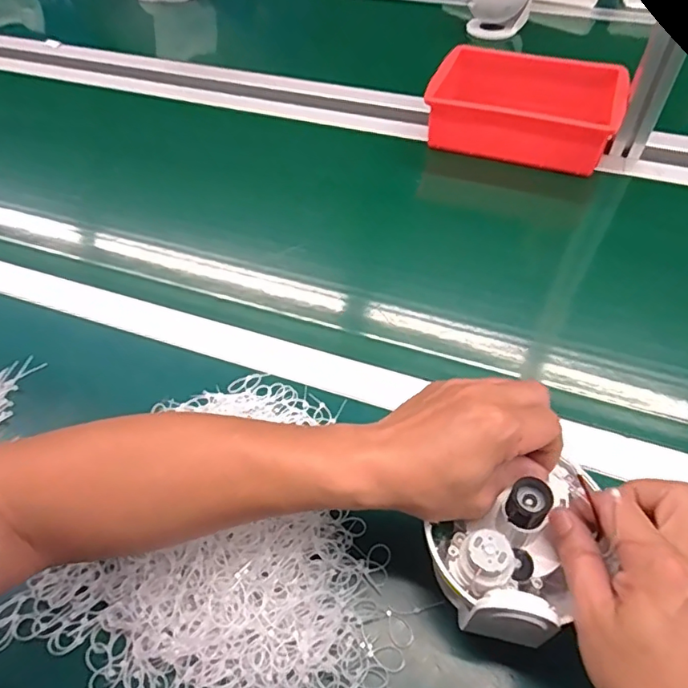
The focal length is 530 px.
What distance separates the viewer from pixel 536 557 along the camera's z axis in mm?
323

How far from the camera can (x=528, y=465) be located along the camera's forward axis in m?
0.339

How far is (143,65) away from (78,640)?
90.7 cm

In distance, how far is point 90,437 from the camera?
0.317 m

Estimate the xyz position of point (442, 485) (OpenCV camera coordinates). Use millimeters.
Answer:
(55, 80, 298)

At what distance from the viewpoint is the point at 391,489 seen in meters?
0.303

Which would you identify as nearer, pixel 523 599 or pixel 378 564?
pixel 523 599

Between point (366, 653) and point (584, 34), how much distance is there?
1229mm

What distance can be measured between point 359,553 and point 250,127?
679 millimetres

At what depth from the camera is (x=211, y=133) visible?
32.73 inches

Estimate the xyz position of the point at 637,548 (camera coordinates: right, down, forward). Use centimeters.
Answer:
(15.0, 10.5, 27.1)

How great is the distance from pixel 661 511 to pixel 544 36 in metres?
1.136

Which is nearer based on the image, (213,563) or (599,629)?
(599,629)

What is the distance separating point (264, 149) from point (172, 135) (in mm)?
145

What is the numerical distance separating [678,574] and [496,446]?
0.103 meters

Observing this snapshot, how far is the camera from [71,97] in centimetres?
86.6

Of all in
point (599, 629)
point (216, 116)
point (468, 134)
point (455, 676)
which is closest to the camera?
point (599, 629)

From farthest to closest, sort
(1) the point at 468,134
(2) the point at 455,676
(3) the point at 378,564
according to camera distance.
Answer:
(1) the point at 468,134 > (3) the point at 378,564 > (2) the point at 455,676

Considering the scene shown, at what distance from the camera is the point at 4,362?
510 millimetres

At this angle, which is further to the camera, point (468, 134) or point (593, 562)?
point (468, 134)

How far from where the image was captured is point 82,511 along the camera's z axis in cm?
30.0

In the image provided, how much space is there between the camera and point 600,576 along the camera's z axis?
28.5cm

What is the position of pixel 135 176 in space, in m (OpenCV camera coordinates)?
(-0.342, -0.273, 0.864)
